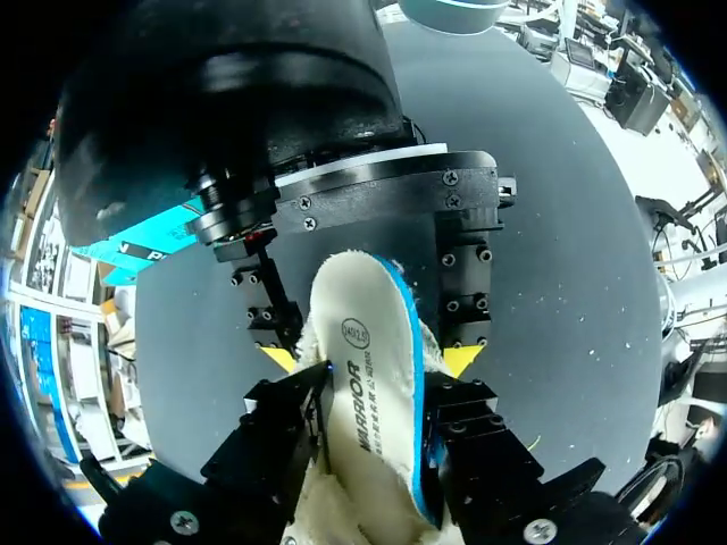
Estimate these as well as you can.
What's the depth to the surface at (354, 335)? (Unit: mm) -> about 94mm
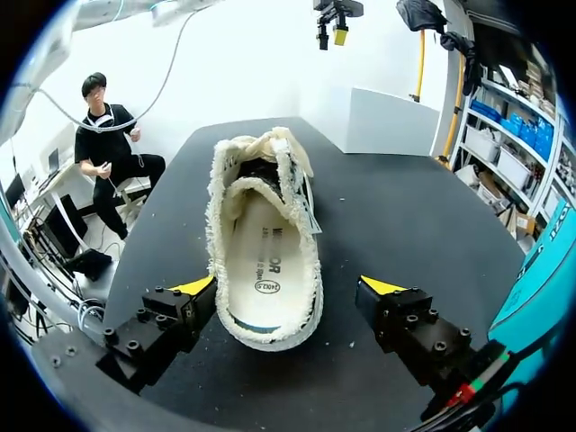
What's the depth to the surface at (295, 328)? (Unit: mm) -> about 87mm
